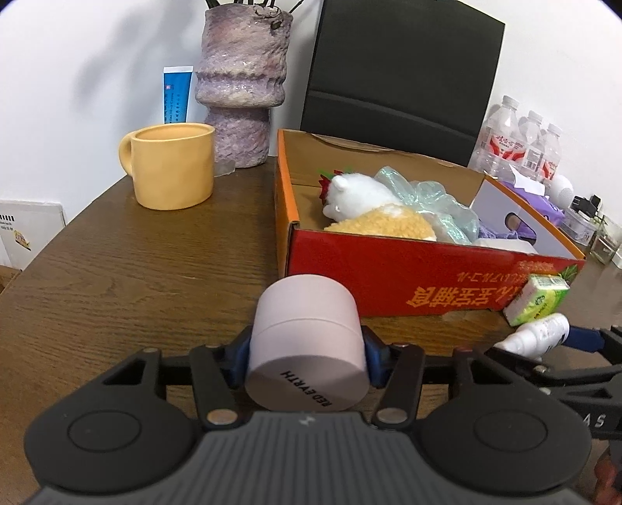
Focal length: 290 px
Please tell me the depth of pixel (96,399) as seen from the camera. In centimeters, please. 5.4 centimeters
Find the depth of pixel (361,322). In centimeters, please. 19.5 centimeters
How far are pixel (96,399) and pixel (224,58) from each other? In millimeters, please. 376 millimeters
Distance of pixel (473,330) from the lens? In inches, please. 8.0 inches
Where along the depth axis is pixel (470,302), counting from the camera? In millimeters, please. 207 millimeters
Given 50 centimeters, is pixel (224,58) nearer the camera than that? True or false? True
